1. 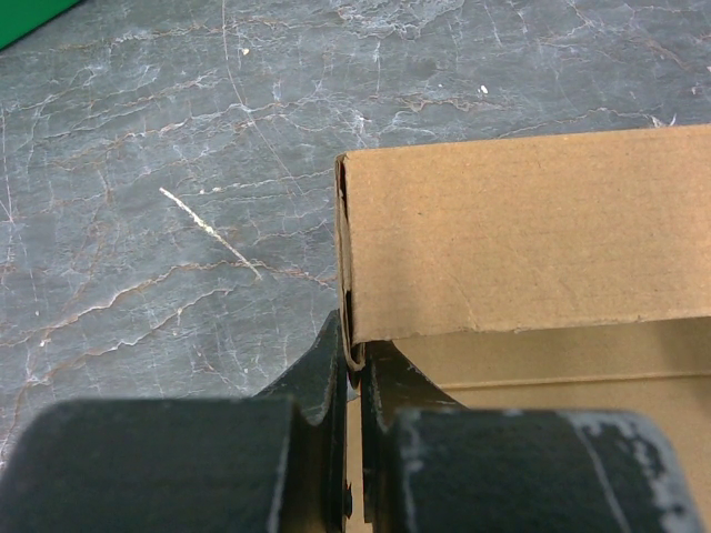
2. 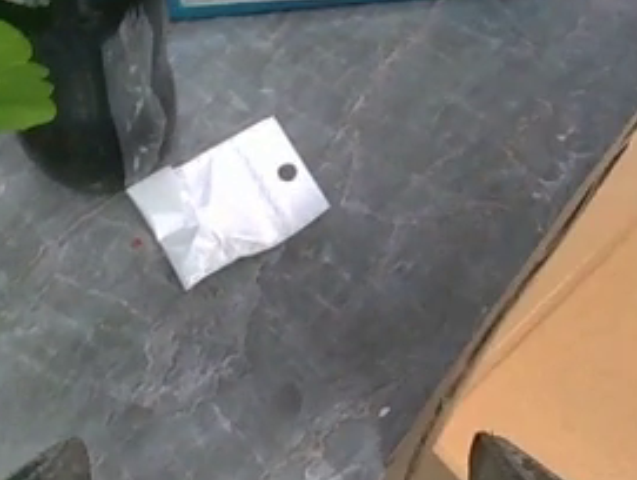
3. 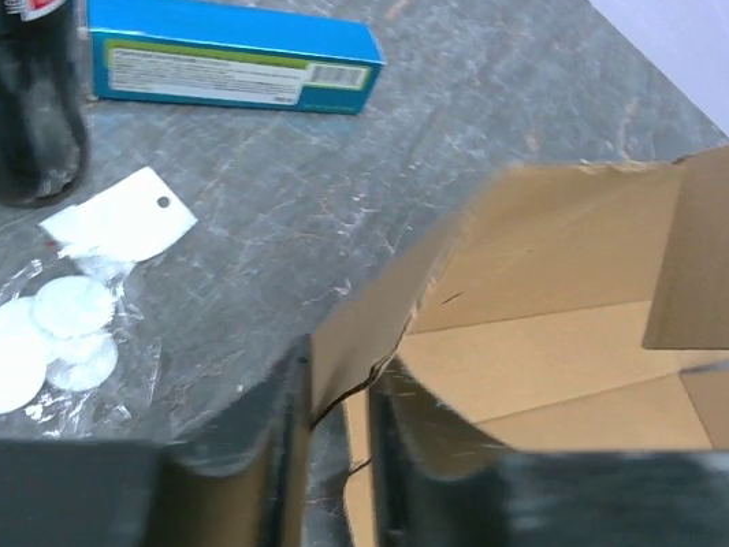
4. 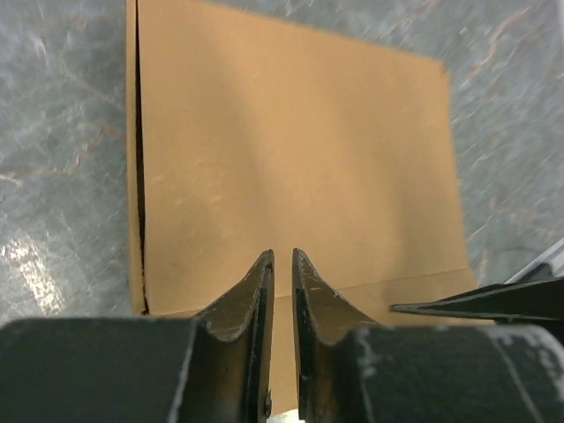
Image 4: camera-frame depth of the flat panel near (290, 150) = 23 centimetres
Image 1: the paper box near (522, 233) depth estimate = 9 centimetres
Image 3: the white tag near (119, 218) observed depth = 29 centimetres
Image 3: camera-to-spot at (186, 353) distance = 28 centimetres
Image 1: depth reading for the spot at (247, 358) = 19 centimetres
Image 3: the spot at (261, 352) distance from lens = 30 centimetres
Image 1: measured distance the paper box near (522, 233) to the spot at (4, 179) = 25 centimetres
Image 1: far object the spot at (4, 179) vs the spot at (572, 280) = the spot at (4, 179)
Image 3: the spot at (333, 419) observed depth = 30 centimetres
